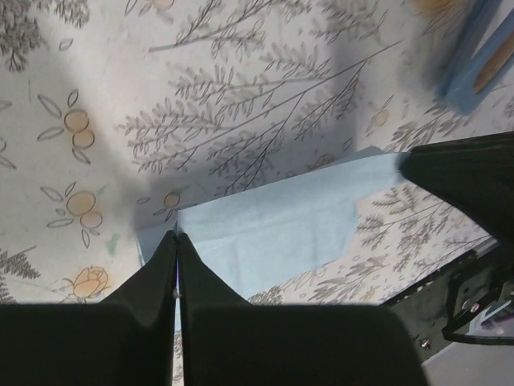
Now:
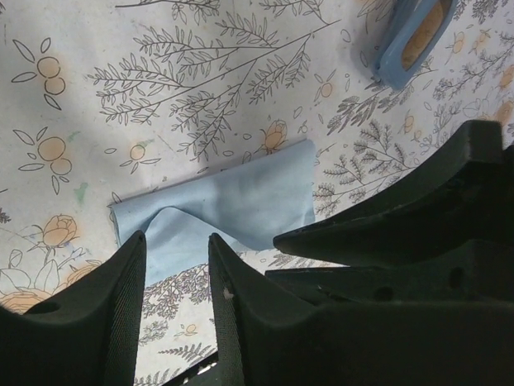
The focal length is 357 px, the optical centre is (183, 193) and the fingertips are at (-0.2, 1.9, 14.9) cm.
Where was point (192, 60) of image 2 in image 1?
[232, 100]
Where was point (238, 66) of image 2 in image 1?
[284, 101]
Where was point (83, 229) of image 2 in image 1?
[115, 278]
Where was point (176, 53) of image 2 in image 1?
[215, 93]
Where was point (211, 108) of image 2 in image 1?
[252, 148]
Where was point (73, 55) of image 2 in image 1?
[102, 106]
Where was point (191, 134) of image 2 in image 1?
[230, 177]
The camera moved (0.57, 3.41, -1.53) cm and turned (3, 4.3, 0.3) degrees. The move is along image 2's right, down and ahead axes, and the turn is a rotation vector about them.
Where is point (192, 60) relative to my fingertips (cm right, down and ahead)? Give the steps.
Match in image 1: (232, 100)
Lens distortion: small
Corrected for the turn = (232, 100) rotated by (-3, -4.3, -0.3) degrees = (204, 120)
Disparity in y = 120 - 60 = 60 px
Pixels from centre = 120 - 193 = -73 px
Depth = (focal length * move down - pixels from centre * move ahead) / disparity = (357 * 3.41 - (-73) * (-1.53)) / 60 = (1217.37 - 111.69) / 60 = 1105.68 / 60 = 18.4 cm
Right of the camera = (x - centre x) * depth / focal length = (192 - 183) * 18.4 / 357 = 0.5 cm
Down from the camera = (y - centre y) * depth / focal length = (60 - 193) * 18.4 / 357 = -6.9 cm
From the fingertips = (right, down, depth) - fingertips = (0.5, -6.9, 18.4) - (-0.2, 1.9, 14.9) = (0.7, -8.8, 3.5) cm
Between the fingers? no
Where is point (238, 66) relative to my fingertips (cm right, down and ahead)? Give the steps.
Match in image 1: (284, 101)
Lens distortion: small
Corrected for the turn = (284, 101) rotated by (-3, -4.3, -0.3) degrees = (254, 122)
Disparity in y = 122 - 66 = 56 px
Pixels from centre = 122 - 193 = -71 px
Depth = (focal length * move down - pixels from centre * move ahead) / disparity = (357 * 3.41 - (-71) * (-1.53)) / 56 = (1217.37 - 108.63) / 56 = 1108.74 / 56 = 19.8 cm
Right of the camera = (x - centre x) * depth / focal length = (238 - 183) * 19.8 / 357 = 3.1 cm
Down from the camera = (y - centre y) * depth / focal length = (66 - 193) * 19.8 / 357 = -7.0 cm
From the fingertips = (right, down, depth) - fingertips = (3.1, -7.0, 19.8) - (-0.2, 1.9, 14.9) = (3.3, -8.9, 4.9) cm
Between the fingers? no
